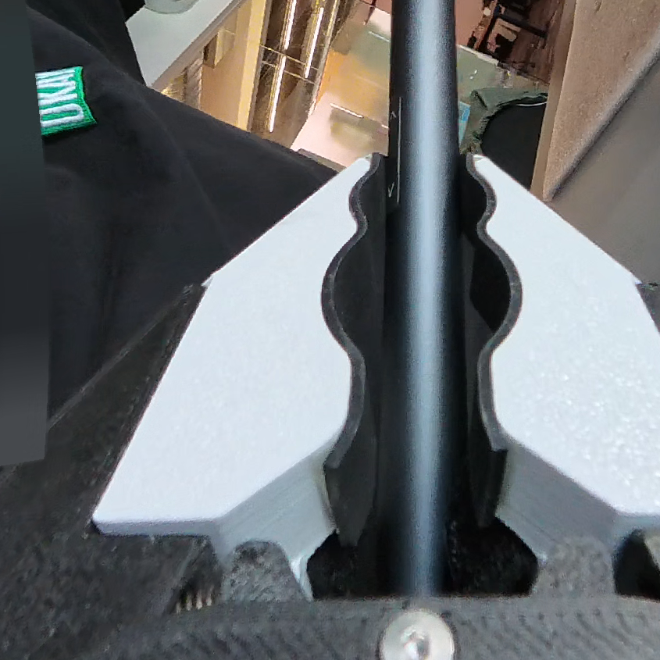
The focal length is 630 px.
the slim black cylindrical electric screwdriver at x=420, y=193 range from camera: 127 millimeters
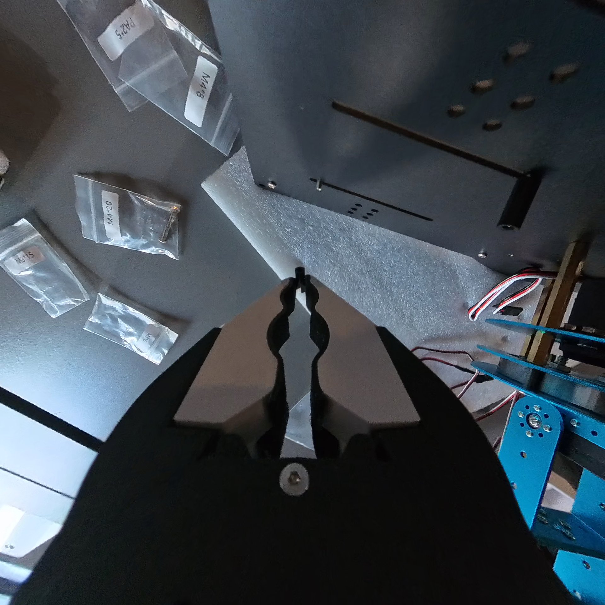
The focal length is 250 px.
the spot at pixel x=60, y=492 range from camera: 297 millimeters
